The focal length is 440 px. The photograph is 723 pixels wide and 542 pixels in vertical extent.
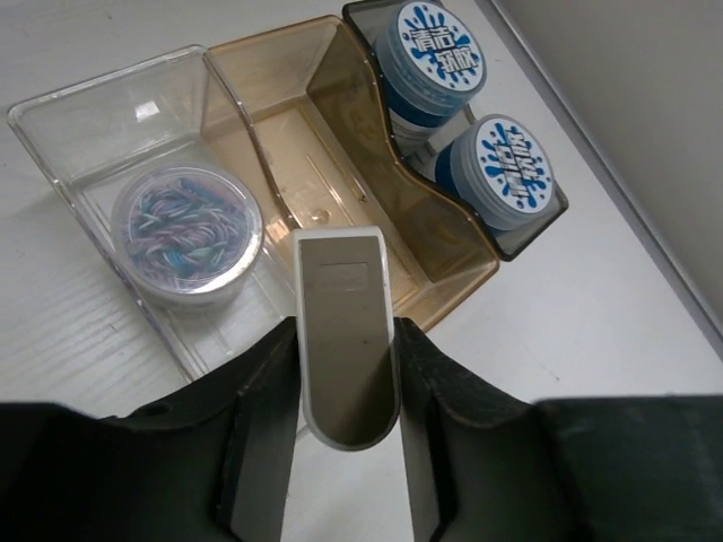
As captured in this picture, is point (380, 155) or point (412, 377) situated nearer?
point (412, 377)

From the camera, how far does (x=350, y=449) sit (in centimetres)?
12.0

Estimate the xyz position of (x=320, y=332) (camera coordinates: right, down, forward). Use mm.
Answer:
(-12, 15, 123)

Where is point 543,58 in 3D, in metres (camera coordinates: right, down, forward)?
(0.177, -0.216, 0.432)

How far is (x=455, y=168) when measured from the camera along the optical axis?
9.36 inches

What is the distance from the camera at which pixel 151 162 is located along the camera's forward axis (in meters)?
0.23

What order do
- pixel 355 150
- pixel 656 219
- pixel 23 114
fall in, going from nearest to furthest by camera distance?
pixel 23 114, pixel 355 150, pixel 656 219

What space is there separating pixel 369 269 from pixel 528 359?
0.746 ft

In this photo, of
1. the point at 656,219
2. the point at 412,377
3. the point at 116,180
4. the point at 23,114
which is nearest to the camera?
the point at 412,377

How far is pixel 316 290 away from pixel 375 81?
0.493ft

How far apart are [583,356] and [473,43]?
0.783 ft

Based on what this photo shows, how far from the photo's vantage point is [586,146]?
42.9 cm

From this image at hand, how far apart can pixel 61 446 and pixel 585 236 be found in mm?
402

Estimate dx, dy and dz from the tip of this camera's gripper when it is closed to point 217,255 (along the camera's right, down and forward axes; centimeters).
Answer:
(-5.6, -2.5, 3.5)

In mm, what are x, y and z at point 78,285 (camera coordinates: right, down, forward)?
(-134, 4, 206)

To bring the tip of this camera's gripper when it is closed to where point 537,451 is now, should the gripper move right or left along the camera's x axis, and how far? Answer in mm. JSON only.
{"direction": "right", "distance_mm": 19}

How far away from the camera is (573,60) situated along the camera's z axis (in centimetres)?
41.9

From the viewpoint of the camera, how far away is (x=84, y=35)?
233 mm

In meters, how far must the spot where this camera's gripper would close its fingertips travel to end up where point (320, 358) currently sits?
0.03

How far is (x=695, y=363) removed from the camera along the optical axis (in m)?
0.40

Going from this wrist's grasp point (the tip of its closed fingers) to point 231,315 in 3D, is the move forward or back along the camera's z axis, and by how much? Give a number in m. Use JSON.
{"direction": "forward", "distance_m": 0.082}

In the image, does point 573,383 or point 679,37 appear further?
point 679,37

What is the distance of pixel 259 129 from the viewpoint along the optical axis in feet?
0.86

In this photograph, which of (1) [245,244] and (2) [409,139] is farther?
(2) [409,139]

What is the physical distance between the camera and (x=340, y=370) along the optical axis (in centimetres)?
12.2

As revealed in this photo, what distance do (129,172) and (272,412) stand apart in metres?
0.18

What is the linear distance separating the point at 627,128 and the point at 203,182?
1.342 feet
